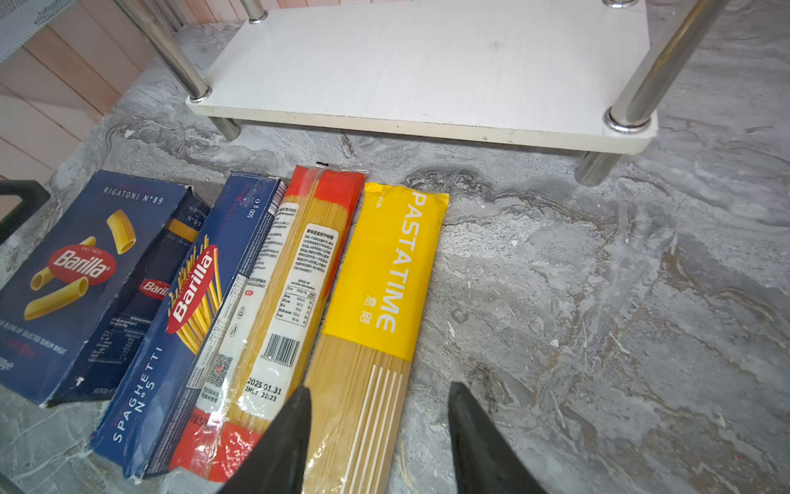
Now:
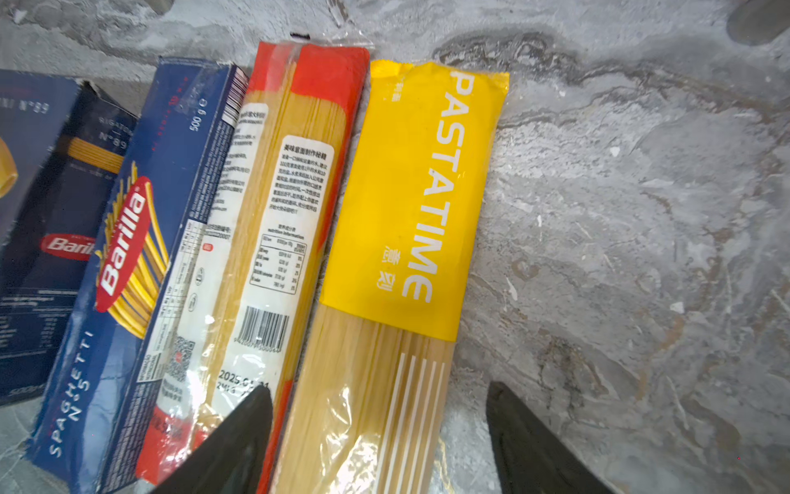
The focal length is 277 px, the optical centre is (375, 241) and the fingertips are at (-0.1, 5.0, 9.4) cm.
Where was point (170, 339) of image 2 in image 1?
[212, 357]
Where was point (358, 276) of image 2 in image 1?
[348, 313]
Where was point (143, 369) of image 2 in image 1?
[191, 378]
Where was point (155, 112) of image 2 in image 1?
[225, 205]
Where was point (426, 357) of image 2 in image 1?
[390, 369]
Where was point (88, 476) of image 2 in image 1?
[139, 459]
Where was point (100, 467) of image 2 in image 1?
[149, 452]
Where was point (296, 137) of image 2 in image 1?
[315, 225]
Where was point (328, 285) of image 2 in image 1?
[328, 321]
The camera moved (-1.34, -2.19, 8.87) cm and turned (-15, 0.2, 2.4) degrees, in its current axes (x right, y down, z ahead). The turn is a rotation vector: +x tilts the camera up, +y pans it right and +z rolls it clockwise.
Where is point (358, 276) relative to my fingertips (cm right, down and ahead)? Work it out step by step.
Same point in image 1: (348, 313)
Lens distortion: small, but non-square pixels can throw off triangulation
Depth by eye ≈ 15.2 cm
Right of the camera = (x − centre x) × depth ÷ focal length = (358 − 375) × 15.2 ÷ 277 = -0.9 cm
Down from the camera = (y − centre y) × depth ÷ focal length = (276 − 241) × 15.2 ÷ 277 = 1.9 cm
From the fingertips = (right, down, depth) − fingertips = (-0.9, 1.9, 15.2) − (-0.1, 5.0, 9.4) = (-0.8, -3.1, 5.8) cm
Between the fingers? no
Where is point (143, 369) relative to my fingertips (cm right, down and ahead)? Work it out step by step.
Same point in image 1: (191, 378)
Lens distortion: small
Without the rotation = (191, 378) rotated by (15, -0.2, -2.4) degrees = (210, 303)
Parallax in x = 210 − 143 = 67 px
Pixels from centre = 210 − 375 = -165 px
Depth = (focal length × move right − pixels from centre × move ahead) ÷ parallax = (277 × (-1.34) − (-165) × 8.87) ÷ 67 = (-371.18 − (-1463.55)) ÷ 67 = 1092.37 ÷ 67 = 16.3 cm
Right of the camera ≈ -13.7 cm
Down from the camera ≈ 7.1 cm
From the fingertips = (right, down, depth) − fingertips = (-13.7, 7.1, 16.3) − (-0.1, 5.0, 9.4) = (-13.6, 2.1, 6.9) cm
Between the fingers? no
